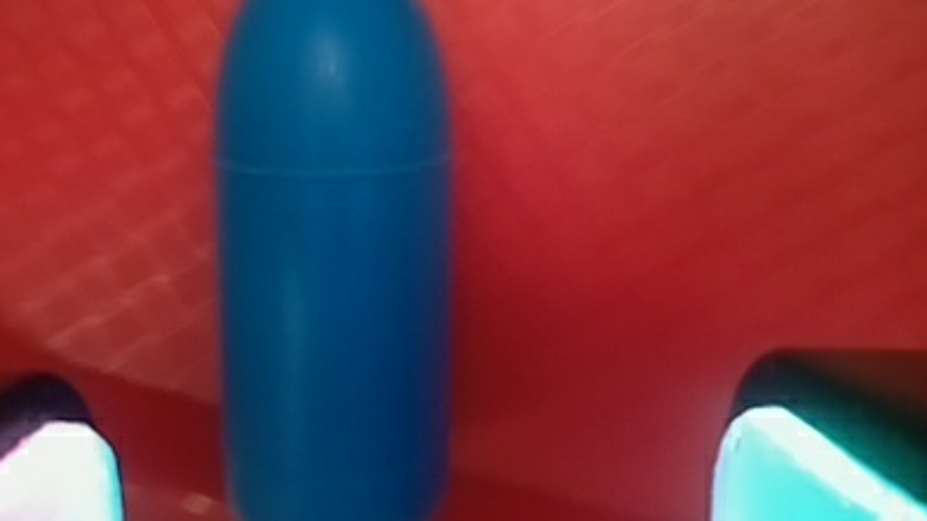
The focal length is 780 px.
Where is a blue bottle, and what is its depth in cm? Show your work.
Pixel: (336, 254)
Endpoints: (217, 143), (449, 143)
Apparent size = 449 - 217 = 232 px
Real size ≈ 3.7 cm
Depth = focal length * real size / apparent size = 780 * 3.7 / 232 = 12.4 cm
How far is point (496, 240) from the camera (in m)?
0.140
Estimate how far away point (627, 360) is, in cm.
14.0
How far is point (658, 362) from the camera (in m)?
0.139
